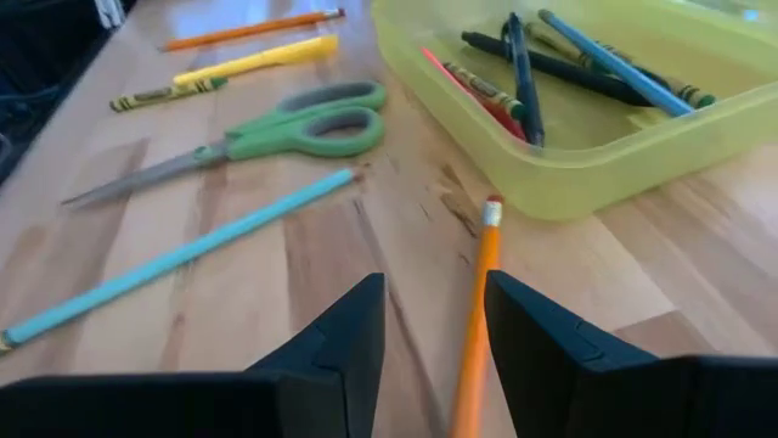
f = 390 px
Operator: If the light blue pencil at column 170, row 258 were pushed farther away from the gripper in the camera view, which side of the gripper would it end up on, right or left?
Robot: left
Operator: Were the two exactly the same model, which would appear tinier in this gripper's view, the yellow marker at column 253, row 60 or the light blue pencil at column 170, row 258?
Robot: the yellow marker
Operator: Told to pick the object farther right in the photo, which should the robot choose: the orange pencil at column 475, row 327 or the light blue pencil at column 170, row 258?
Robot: the orange pencil
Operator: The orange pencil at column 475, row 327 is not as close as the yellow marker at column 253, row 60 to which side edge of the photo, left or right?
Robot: left
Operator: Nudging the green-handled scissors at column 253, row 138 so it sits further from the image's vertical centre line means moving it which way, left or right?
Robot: left
